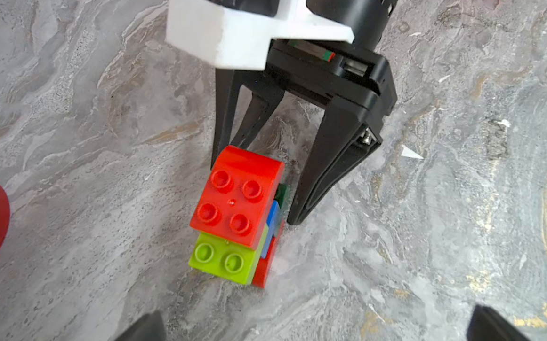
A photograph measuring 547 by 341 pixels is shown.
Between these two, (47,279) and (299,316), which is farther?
(47,279)

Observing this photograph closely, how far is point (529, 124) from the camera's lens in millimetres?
250

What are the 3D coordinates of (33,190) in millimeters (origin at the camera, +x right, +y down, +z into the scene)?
(-188, 13, 284)

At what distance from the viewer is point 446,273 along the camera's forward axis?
223mm

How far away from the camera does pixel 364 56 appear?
0.16 m

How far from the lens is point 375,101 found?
0.524 feet

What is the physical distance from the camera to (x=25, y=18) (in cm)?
34.8

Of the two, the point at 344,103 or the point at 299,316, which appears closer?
the point at 344,103

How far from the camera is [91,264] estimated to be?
0.26m

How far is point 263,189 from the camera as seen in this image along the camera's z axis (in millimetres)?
160

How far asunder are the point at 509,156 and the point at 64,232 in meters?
0.36

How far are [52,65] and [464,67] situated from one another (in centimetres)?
39.2

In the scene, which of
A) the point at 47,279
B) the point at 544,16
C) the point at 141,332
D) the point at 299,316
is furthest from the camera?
the point at 544,16

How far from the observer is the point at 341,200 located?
25.0cm

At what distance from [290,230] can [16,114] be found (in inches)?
10.27

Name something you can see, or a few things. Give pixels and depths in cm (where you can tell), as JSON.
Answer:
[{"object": "lime green brick", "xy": [223, 258], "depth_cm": 16.8}, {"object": "blue brick", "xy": [275, 215]}, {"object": "red top brick", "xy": [238, 193], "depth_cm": 16.0}]

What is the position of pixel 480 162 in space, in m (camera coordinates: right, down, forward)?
(0.175, -0.006, 0.245)

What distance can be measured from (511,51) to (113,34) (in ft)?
1.29
